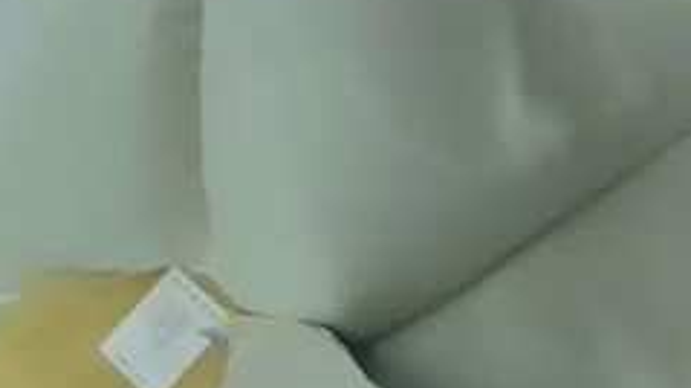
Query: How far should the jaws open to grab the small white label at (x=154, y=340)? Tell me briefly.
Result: The small white label at (x=154, y=340): about 0.063 metres.
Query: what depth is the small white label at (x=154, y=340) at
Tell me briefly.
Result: Around 0.334 metres.
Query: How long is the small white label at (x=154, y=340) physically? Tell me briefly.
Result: Approximately 0.094 metres.
